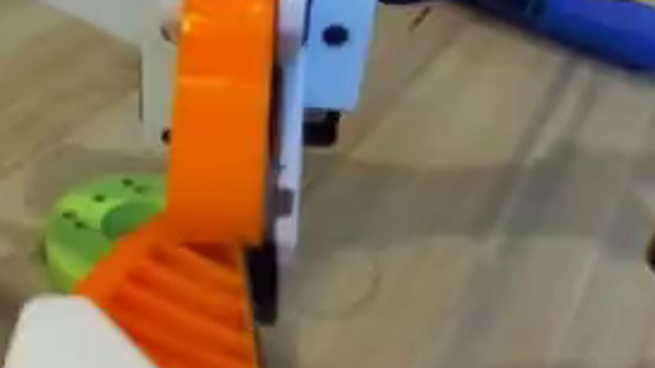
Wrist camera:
farther from lens, the spot at column 405, row 366 or the spot at column 505, row 209:
spot at column 505, row 209
the holder at column 87, row 218 depth (inches):
16
distance from camera to the spot at column 467, row 192 (inches):
20
camera distance the spot at column 531, row 34 minus the spot at column 507, row 115 (inches):
4
the spot at column 94, row 189 depth estimate (inches):
16
the spot at column 553, row 96 range from camera (inches):
24
Euclidean distance the holder at column 87, row 218 to the spot at column 507, row 115 (inches):
12
